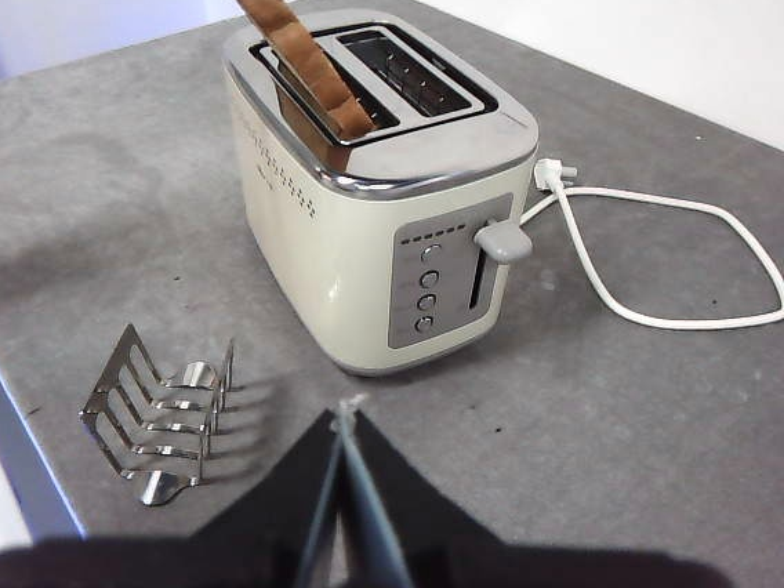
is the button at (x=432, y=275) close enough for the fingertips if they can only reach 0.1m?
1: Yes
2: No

2

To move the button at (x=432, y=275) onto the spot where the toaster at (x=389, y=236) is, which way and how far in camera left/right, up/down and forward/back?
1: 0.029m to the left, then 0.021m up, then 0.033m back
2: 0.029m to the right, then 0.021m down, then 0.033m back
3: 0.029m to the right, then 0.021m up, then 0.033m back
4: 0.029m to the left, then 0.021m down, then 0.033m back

1

